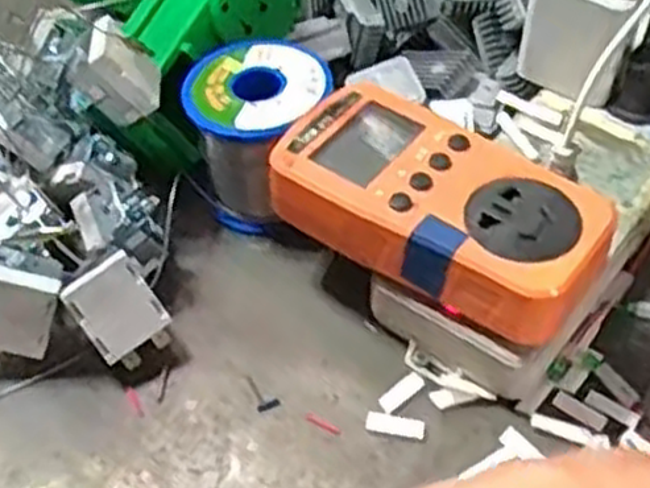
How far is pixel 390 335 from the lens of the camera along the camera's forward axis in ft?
1.275

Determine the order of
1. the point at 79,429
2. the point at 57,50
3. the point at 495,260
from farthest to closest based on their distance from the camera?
1. the point at 57,50
2. the point at 79,429
3. the point at 495,260

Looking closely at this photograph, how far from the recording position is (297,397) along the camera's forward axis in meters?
0.378

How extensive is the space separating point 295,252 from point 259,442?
0.095 m

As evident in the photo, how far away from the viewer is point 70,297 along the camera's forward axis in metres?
0.366

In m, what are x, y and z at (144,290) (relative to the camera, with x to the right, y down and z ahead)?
(-0.072, 0.019, 0.374)

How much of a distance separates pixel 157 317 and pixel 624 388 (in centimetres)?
18.5

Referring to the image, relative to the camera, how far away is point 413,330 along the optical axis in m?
0.380

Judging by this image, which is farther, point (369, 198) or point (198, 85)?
point (198, 85)

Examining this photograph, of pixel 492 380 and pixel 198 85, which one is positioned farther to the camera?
pixel 198 85

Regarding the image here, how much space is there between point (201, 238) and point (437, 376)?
12.9 cm

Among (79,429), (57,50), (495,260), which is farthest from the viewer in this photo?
(57,50)

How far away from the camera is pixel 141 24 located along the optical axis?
445mm

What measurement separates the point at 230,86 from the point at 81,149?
75mm

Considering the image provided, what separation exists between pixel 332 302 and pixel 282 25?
0.150 meters

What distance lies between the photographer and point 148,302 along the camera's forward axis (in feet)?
1.228

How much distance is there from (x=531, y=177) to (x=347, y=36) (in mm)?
172

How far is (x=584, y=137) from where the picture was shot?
0.421 metres

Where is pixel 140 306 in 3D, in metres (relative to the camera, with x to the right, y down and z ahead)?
(-0.073, 0.025, 0.372)

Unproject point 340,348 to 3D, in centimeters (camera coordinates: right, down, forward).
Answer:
(0.6, 4.3, 39.1)

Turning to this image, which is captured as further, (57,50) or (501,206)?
(57,50)

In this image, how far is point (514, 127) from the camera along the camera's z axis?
42.7 cm

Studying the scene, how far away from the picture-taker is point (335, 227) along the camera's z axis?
0.359 metres
